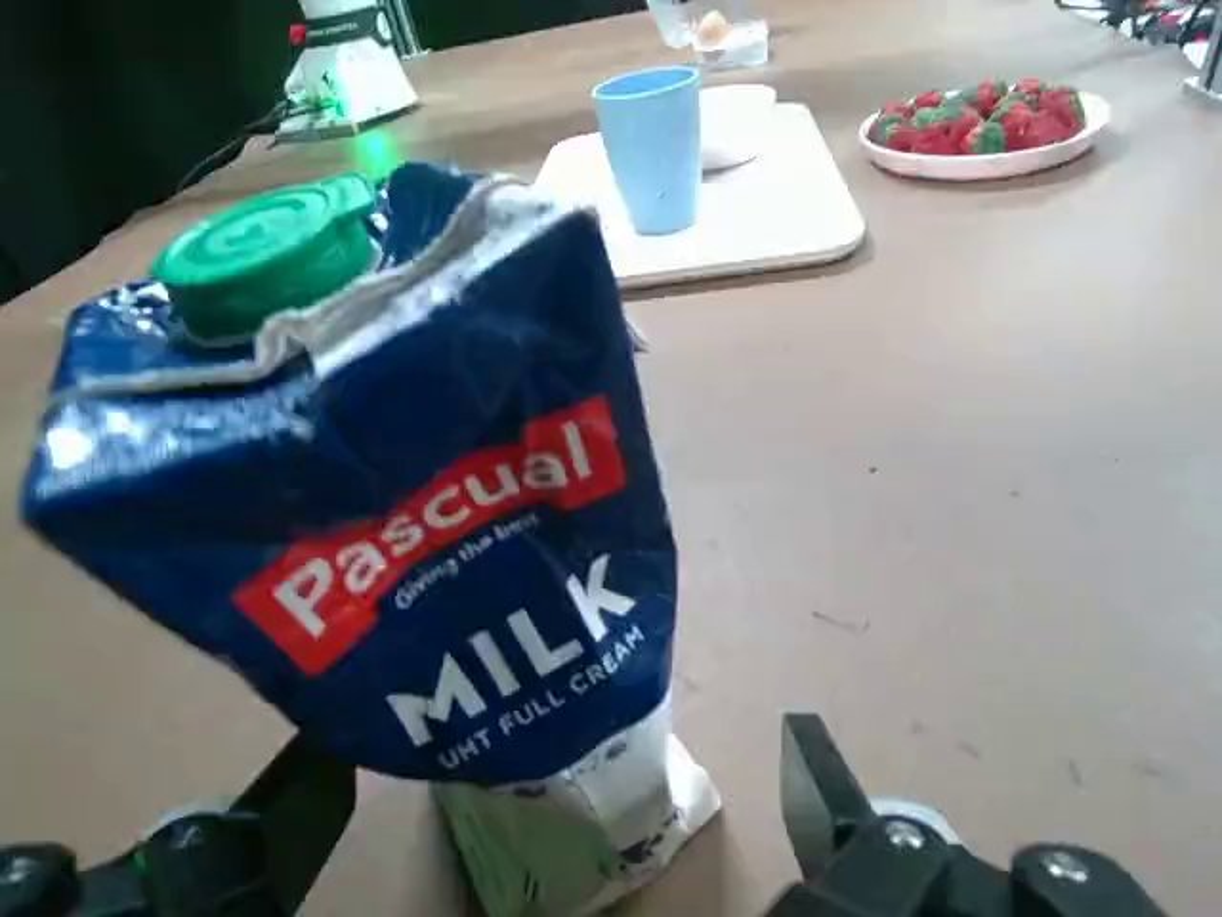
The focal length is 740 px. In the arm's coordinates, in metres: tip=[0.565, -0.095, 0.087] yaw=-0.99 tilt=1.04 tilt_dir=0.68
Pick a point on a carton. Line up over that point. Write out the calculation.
Carton: at (442, 537)
Spot straight below the gripper: (573, 720)
Gap right in the picture ≈ -0.003 m
Gap up in the picture ≈ -0.016 m (as if seen from straight overhead; perspective puts the point's pixel above the landing spot)
Picture right, in the arm's axes = (cos(yaw), sin(yaw)) = (cos(-0.99), sin(-0.99)) = (0.549, -0.836)
Picture up, in the arm's axes = (-sin(yaw), cos(yaw)) = (0.836, 0.549)
Move = gap right · picture right + gap up · picture up = -0.003 · (0.549, -0.836) + (-0.016) · (0.836, 0.549) = (-0.015, -0.006) m
Target = tip + move = (0.565, -0.095) + (-0.015, -0.006) = (0.550, -0.101) m
Length of the move = √((-0.015)² + (-0.006)²) = 0.016 m
Lined up to begin with (within 0.02 m)? 0.016 < 0.02, so yes
